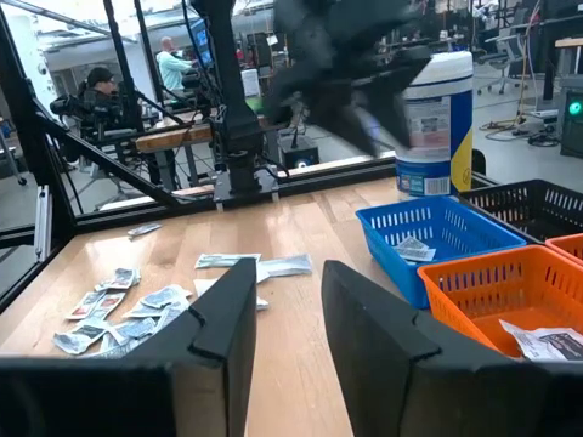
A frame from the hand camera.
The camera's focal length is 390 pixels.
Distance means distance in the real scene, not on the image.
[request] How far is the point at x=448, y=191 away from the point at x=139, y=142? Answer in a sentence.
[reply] Taking depth into account, the point at x=448, y=191 and the point at x=139, y=142 are 122.6 cm apart.
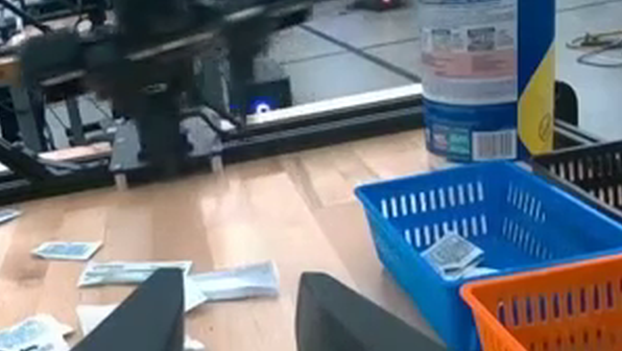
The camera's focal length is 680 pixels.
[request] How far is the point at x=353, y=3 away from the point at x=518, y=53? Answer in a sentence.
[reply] Taking depth into account, the point at x=353, y=3 and the point at x=518, y=53 are 414.6 cm apart.
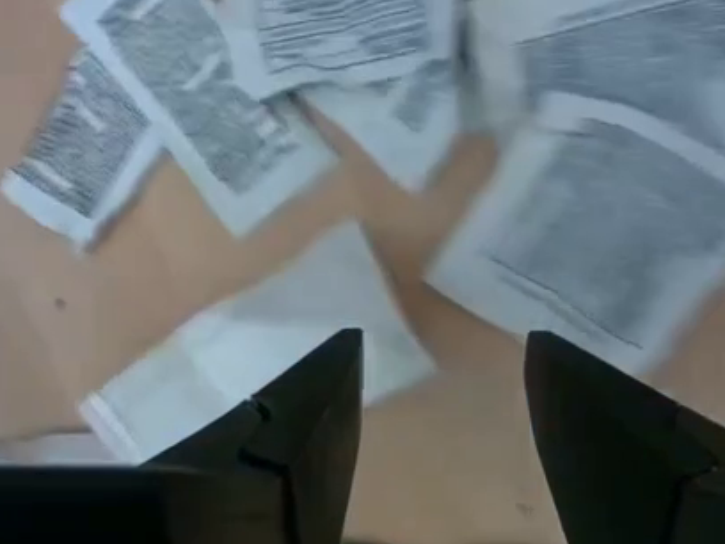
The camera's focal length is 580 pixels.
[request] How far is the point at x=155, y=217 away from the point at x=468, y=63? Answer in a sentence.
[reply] Taking depth into account, the point at x=155, y=217 and the point at x=468, y=63 are 7.9 cm apart.
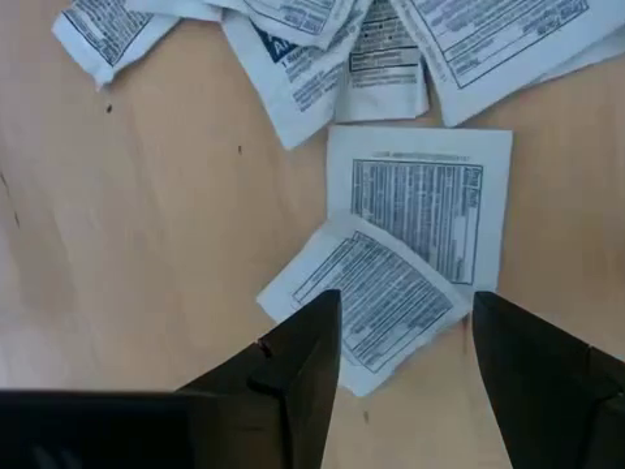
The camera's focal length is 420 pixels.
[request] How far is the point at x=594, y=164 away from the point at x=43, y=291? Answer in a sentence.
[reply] Taking depth into account, the point at x=594, y=164 and the point at x=43, y=291 are 18.7 cm apart.
